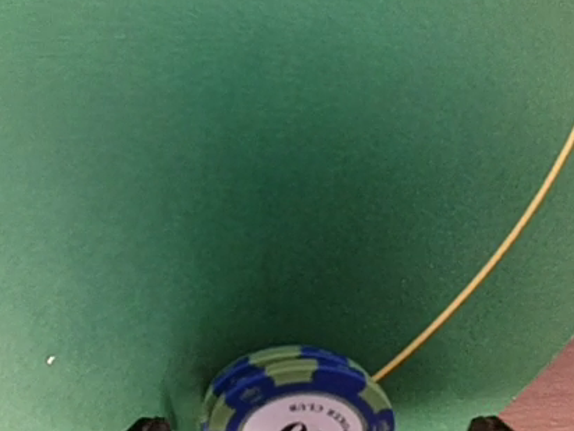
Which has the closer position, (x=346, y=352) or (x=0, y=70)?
(x=0, y=70)

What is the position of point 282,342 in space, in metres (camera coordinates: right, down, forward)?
(-0.001, 0.026, 0.096)

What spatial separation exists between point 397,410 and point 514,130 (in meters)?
0.07

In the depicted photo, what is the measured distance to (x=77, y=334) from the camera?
3.68 inches

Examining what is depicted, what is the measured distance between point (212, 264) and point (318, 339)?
0.090 feet

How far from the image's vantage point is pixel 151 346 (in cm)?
9.5

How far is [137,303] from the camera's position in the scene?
92 mm

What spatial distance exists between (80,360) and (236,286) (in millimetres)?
41

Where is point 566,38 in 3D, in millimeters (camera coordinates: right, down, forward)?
(58, -36, 81)

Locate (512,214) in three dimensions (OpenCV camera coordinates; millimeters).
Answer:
(47, 0, 91)

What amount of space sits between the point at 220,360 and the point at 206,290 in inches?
0.66

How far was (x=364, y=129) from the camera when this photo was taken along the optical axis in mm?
85

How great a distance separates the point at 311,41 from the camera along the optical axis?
0.260 ft

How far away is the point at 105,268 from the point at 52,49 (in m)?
0.04

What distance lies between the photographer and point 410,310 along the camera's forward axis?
0.315 feet

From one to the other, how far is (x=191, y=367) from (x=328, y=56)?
69 mm

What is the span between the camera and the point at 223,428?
9.0 centimetres

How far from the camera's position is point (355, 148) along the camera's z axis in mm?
86

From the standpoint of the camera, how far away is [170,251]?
8.9 cm
